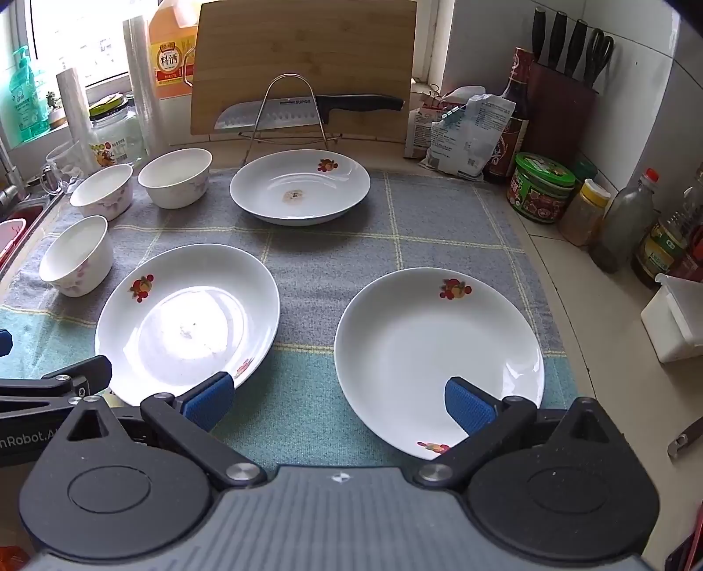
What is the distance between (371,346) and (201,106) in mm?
464

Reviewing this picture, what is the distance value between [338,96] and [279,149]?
5.92 inches

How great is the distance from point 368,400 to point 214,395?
5.89 inches

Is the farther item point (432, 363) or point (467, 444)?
point (432, 363)

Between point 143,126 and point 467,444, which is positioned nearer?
point 467,444

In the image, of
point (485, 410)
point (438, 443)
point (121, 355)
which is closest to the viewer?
point (485, 410)

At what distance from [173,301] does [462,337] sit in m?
0.28

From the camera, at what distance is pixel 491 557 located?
0.03 metres

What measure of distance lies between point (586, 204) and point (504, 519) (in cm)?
49.7

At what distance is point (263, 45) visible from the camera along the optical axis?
386mm

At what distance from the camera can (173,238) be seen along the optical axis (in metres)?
0.37

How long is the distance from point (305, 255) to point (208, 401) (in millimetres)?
262

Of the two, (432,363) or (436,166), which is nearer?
(432,363)

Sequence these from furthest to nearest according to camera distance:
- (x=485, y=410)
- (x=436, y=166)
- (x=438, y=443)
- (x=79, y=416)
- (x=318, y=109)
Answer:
(x=436, y=166)
(x=318, y=109)
(x=438, y=443)
(x=485, y=410)
(x=79, y=416)

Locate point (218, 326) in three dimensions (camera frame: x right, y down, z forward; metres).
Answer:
(-0.110, 0.023, 0.285)

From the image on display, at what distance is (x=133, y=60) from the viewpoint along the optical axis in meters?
0.36

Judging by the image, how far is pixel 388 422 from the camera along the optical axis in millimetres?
229

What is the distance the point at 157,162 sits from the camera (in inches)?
15.80

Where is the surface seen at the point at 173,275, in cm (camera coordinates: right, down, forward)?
(-17.0, -2.7, 30.8)

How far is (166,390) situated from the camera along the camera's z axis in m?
0.24

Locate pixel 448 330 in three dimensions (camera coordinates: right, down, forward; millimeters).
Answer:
(103, 28, 296)

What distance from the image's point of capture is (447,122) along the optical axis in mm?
437

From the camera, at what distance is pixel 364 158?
51.1 centimetres
